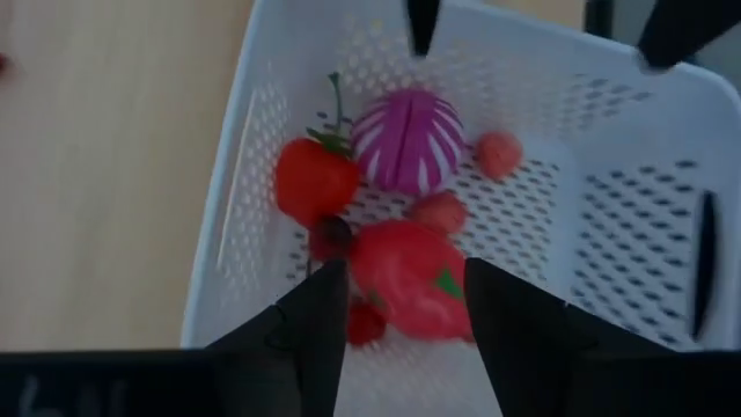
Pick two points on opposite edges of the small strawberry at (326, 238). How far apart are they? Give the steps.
Actual size ≈ 2.1 cm
Edges: (309, 238), (352, 238)
Size in the image = 352 - 309 = 43 px
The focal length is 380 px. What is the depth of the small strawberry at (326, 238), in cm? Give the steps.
Depth = focal length · actual size / size in the image = 380 · 2.1 / 43 = 18.6 cm
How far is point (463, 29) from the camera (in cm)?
16.2
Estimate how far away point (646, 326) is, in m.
0.172
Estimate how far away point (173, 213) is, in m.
0.194
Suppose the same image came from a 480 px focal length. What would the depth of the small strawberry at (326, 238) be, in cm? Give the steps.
Depth = focal length · actual size / size in the image = 480 · 2.1 / 43 = 23.4 cm
